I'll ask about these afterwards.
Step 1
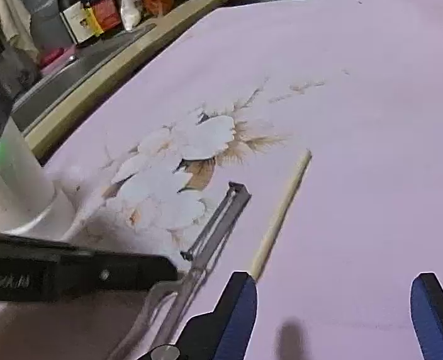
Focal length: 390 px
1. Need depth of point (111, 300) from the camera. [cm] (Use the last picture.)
20.3 cm
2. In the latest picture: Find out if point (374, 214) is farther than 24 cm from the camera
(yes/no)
no
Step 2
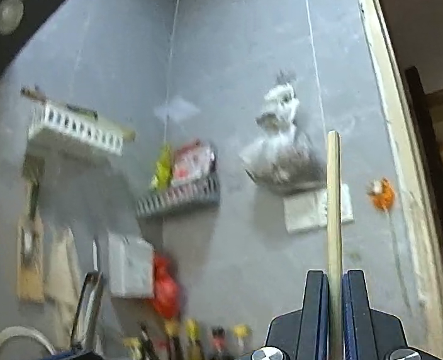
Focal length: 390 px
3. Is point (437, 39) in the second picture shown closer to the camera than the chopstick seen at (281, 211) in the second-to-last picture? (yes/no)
no
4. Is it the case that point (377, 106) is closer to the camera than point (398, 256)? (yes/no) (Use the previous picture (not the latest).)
no
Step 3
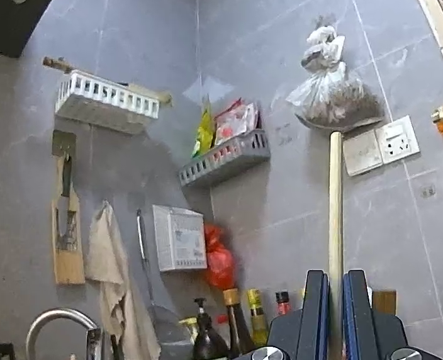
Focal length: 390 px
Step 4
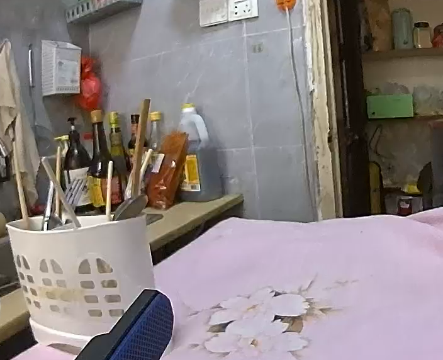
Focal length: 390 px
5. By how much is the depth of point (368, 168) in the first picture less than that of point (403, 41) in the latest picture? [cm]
170.6 cm
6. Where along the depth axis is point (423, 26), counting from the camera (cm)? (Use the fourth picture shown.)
185.4 cm
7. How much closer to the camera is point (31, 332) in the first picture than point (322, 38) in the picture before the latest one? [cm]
65.6 cm
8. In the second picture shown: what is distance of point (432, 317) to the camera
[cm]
68.2 cm
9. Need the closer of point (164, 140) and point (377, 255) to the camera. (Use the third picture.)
point (377, 255)
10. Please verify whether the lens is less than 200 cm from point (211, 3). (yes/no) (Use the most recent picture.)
yes
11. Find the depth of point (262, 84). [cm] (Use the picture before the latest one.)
108.0 cm
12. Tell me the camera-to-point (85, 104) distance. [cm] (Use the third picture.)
85.6 cm
